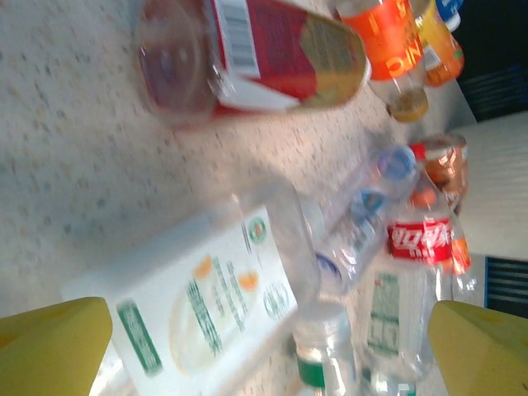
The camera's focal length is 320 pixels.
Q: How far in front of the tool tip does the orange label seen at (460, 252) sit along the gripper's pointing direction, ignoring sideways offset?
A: 25.7 centimeters
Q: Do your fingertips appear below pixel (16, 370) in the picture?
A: no
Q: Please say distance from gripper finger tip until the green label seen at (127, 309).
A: 5.3 centimeters
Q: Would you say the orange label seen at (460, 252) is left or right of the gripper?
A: right
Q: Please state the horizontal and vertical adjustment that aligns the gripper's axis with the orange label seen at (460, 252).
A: right: 23.8 centimeters, down: 16.6 centimeters
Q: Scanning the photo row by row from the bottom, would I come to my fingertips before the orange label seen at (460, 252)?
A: yes
